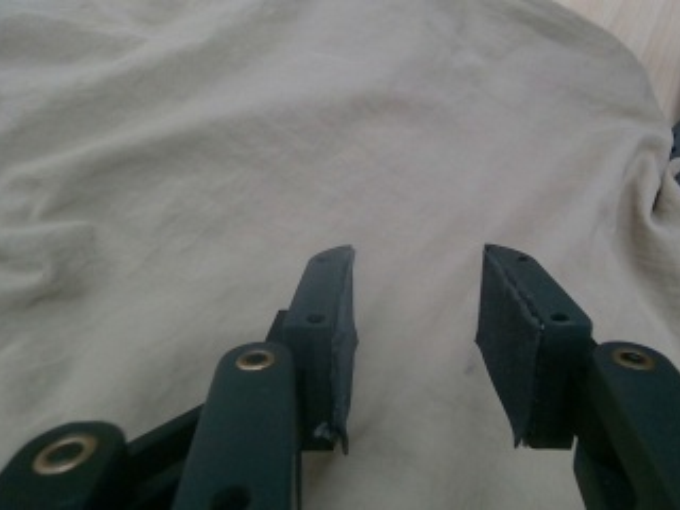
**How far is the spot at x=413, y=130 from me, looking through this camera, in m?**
Close to 0.203 m.

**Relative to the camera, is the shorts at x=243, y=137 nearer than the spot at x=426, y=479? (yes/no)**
no

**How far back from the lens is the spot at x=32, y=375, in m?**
The spot at x=32, y=375 sits about 0.105 m away.

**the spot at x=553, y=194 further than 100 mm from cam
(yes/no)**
yes

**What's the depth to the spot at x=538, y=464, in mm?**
I'd say 131 mm.

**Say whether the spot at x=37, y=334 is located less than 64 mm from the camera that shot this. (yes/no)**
no

